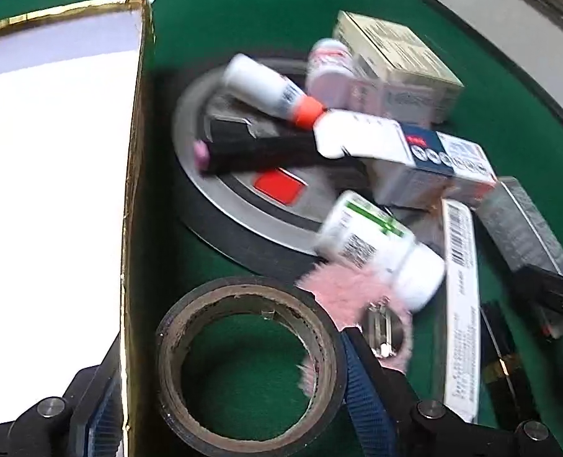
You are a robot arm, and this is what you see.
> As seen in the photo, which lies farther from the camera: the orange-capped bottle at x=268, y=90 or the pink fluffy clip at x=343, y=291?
Checking the orange-capped bottle at x=268, y=90 against the pink fluffy clip at x=343, y=291, the farther from the camera turns out to be the orange-capped bottle.
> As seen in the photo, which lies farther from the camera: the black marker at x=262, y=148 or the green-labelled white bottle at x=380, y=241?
Checking the black marker at x=262, y=148 against the green-labelled white bottle at x=380, y=241, the farther from the camera turns out to be the black marker.
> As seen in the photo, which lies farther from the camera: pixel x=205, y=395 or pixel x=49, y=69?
Checking pixel x=205, y=395 against pixel x=49, y=69, the farther from the camera turns out to be pixel x=49, y=69.
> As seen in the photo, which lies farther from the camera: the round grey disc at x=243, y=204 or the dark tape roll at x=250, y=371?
Checking the round grey disc at x=243, y=204 against the dark tape roll at x=250, y=371, the farther from the camera turns out to be the round grey disc.
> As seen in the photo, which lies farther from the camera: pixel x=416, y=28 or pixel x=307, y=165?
Checking pixel x=416, y=28 against pixel x=307, y=165, the farther from the camera turns out to be pixel x=416, y=28.
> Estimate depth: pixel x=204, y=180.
The camera sees pixel x=204, y=180 at a depth of 7.8 inches.
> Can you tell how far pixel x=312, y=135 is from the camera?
The photo places pixel x=312, y=135 at a depth of 8.5 inches.
